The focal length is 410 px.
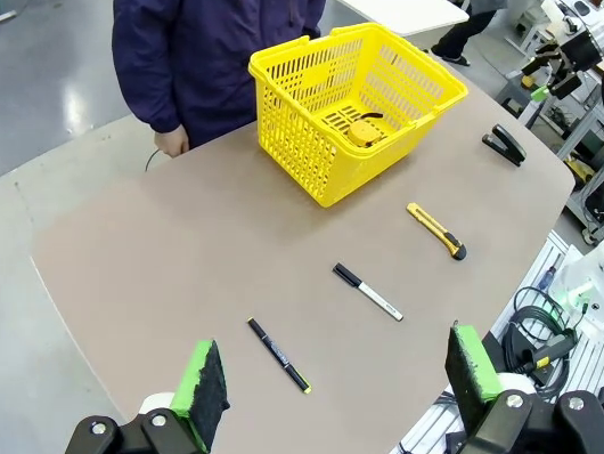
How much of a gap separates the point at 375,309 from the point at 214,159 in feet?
1.259

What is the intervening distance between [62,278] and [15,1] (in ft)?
10.262

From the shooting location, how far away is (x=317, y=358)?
57.8cm

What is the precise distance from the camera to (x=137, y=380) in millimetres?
501

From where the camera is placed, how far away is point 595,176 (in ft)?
6.758

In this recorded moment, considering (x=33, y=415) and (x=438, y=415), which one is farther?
(x=33, y=415)

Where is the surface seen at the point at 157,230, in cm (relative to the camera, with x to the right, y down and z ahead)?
(-22.8, 0.7, 62.8)

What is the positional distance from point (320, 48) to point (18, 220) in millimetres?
1473

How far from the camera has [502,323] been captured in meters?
0.852

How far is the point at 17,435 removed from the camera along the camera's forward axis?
1042 millimetres

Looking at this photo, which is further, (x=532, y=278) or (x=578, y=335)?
(x=532, y=278)

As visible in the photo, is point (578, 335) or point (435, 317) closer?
point (435, 317)

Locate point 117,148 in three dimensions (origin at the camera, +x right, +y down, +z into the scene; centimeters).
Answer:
(-86.5, -36.2, 178.9)

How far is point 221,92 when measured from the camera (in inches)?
29.47

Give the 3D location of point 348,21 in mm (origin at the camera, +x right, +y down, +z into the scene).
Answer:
(170, -760, 1396)

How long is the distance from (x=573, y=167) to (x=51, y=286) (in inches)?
112.88

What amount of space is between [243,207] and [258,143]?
154mm

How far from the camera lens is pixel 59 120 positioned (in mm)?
1802

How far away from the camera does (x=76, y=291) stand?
54.4 cm

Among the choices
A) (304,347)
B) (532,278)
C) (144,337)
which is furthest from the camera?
(532,278)

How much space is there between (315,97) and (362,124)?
11.4cm

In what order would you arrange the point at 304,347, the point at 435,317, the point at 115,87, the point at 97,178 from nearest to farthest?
the point at 304,347
the point at 435,317
the point at 97,178
the point at 115,87

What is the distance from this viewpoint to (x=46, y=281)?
538 mm
